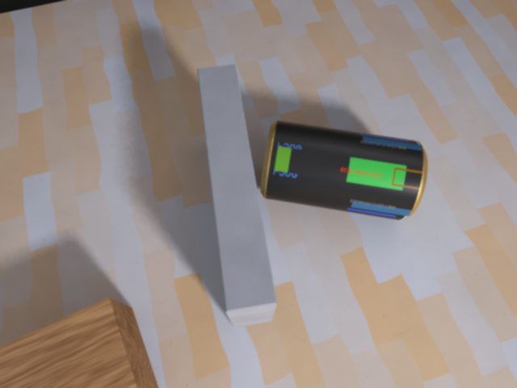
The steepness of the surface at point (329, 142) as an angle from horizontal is 7°.
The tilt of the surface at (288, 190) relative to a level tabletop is 71°.
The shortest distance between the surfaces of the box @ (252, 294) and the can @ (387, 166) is 0.7 cm.
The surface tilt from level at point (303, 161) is 25°.
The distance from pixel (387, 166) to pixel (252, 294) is 14.2 cm.
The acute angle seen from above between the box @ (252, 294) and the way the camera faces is 10°.
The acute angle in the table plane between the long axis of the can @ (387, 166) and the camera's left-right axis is 10°.
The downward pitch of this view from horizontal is 66°.
